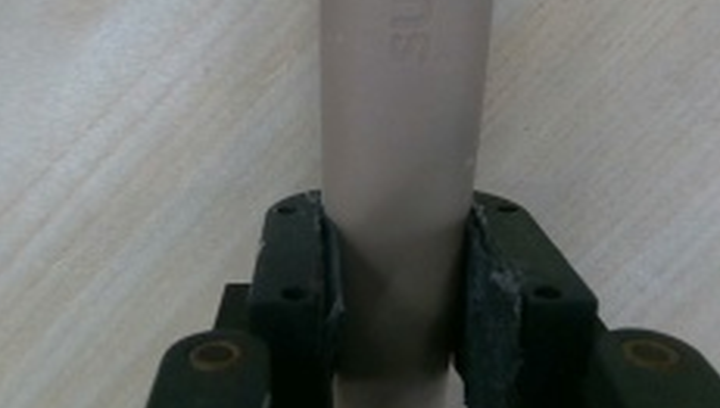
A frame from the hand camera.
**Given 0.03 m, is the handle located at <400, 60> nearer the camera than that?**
No

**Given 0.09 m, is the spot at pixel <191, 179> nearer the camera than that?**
No

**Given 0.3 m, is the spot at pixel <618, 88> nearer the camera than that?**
Yes

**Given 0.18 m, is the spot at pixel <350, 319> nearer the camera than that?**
Yes

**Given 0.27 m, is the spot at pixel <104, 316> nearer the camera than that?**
Yes

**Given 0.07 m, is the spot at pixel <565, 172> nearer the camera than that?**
No

